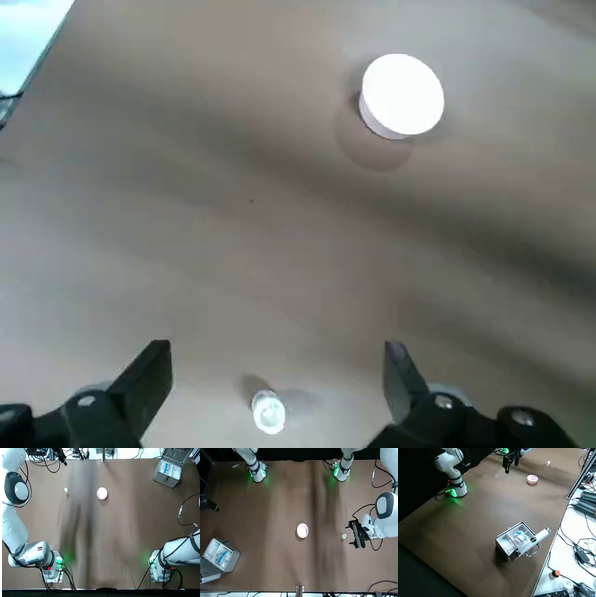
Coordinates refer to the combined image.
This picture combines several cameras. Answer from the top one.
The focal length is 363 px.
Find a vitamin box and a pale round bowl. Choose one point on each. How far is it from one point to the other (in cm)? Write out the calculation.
Vitamin box: pixel (268, 411), depth ≈ 37.8 cm
Pale round bowl: pixel (401, 96), depth ≈ 48.9 cm
Offset across the image ≈ 40.8 cm
Depth offset = 48.9 - 37.8 = 11.1 cm
Straight-line distance = sqrt(offset across the image^2 + depth offset^2) = sqrt(40.8^2 + 11.1^2) = 42.3 cm
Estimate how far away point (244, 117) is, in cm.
48.0
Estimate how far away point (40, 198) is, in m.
0.410
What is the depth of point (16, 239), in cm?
39.7
